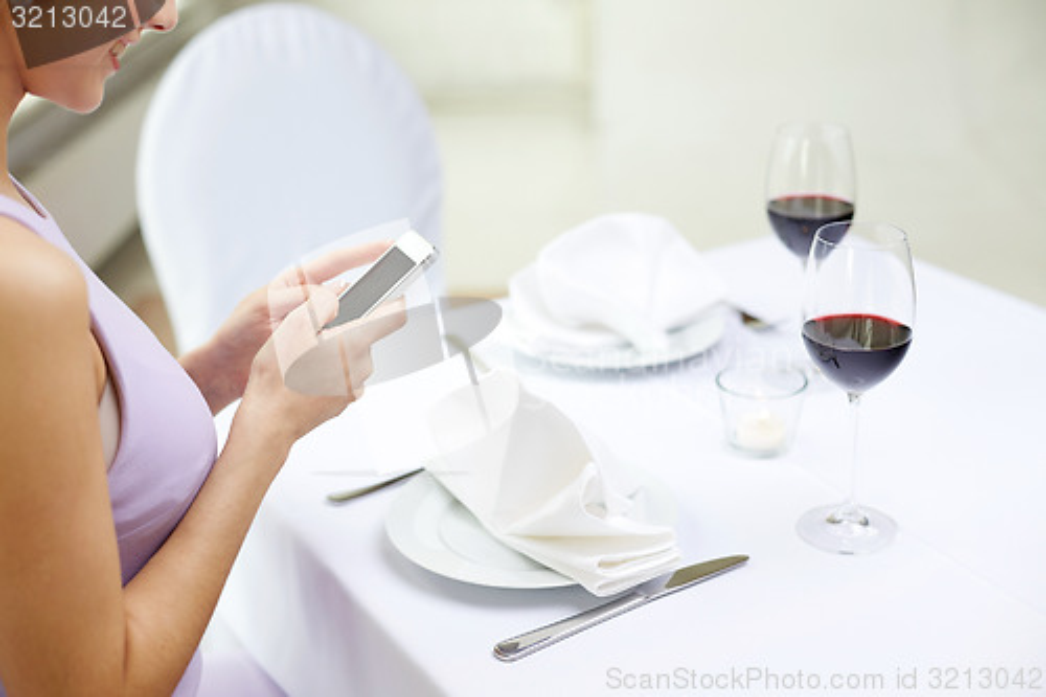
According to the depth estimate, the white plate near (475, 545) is 4 feet from the camera.
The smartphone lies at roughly 4 feet from the camera.
